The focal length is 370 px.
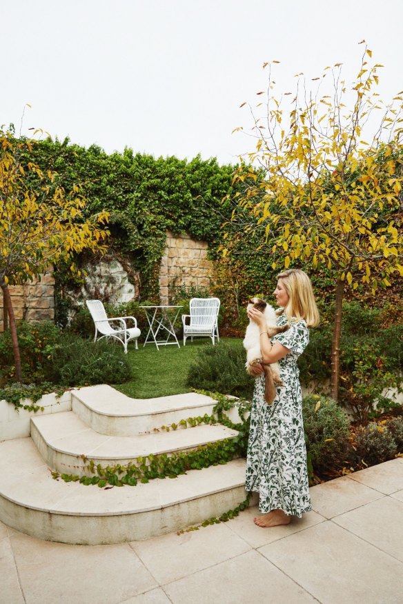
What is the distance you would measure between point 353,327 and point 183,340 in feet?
12.9

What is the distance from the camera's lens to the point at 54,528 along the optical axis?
238cm

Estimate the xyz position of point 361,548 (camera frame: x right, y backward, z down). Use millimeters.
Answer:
(955, -2188, 1469)

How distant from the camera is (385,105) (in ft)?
10.8

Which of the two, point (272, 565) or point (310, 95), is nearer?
point (272, 565)

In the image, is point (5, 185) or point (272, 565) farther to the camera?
point (5, 185)

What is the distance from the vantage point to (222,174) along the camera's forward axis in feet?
31.0

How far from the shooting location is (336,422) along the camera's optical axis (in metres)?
3.26

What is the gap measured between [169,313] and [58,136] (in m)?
4.45

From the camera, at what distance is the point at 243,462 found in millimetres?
3008

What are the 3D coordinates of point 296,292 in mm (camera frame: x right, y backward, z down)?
(596, -2307, -58)

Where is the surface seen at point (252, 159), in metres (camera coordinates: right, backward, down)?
(0.49, -3.54, -1.37)

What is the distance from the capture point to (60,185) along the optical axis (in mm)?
7668

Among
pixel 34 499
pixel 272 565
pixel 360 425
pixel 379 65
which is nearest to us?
pixel 272 565

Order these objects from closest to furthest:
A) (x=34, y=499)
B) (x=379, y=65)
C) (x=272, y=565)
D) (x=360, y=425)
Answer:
1. (x=272, y=565)
2. (x=34, y=499)
3. (x=379, y=65)
4. (x=360, y=425)

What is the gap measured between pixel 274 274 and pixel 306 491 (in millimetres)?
6783

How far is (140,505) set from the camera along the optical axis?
2.38 metres

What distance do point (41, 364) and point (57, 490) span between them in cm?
250

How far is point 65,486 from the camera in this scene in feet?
8.86

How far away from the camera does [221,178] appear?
31.0ft

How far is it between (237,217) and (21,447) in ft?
24.3

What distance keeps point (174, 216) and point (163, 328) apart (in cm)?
282

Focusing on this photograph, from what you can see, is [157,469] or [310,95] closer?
[157,469]
